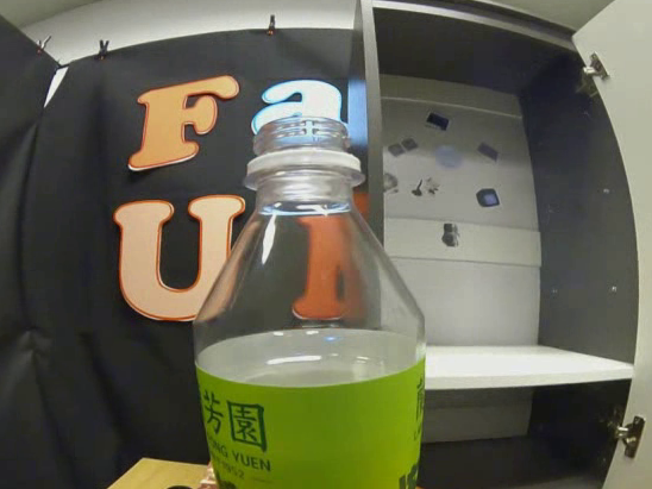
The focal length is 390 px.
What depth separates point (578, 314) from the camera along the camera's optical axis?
1.739 feet

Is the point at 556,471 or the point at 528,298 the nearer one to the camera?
the point at 556,471

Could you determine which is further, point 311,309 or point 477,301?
point 477,301

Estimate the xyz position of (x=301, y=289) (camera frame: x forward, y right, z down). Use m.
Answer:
(0.088, -0.006, 0.012)

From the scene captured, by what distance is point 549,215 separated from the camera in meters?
0.660

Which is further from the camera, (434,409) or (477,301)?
(477,301)

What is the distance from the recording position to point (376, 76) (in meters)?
0.396

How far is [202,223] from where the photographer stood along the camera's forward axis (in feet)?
2.702

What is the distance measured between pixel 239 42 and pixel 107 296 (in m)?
0.892

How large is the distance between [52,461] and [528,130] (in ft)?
4.745

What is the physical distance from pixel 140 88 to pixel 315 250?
1090mm

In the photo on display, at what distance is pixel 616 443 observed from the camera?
32.5 cm

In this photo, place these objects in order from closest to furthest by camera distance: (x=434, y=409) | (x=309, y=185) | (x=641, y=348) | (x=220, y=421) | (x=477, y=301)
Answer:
(x=220, y=421)
(x=309, y=185)
(x=641, y=348)
(x=434, y=409)
(x=477, y=301)

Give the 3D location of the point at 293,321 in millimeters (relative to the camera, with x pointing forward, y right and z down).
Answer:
(84, -7, 20)

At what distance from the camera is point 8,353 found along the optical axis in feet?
2.068

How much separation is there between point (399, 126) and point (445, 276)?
35.3 centimetres

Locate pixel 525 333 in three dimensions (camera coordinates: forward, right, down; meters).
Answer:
(0.655, 0.394, 0.180)

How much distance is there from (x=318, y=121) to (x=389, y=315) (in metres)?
0.065

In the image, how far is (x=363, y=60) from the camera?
1.387ft

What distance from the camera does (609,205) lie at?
468mm

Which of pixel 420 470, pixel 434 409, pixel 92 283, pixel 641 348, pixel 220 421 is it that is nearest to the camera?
pixel 220 421

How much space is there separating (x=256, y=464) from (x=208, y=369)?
29mm

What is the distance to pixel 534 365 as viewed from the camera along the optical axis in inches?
15.01
